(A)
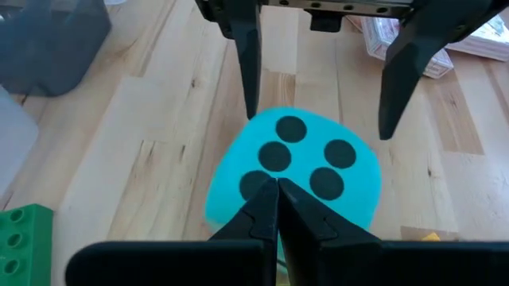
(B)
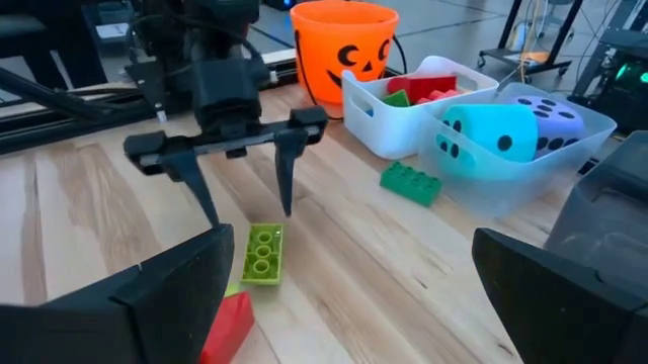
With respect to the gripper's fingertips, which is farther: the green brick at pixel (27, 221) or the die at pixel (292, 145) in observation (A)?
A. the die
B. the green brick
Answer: B
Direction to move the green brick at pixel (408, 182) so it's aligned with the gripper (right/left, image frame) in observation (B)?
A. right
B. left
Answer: B
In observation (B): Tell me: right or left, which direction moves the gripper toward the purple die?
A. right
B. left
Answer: A
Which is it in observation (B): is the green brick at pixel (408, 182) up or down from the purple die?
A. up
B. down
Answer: B
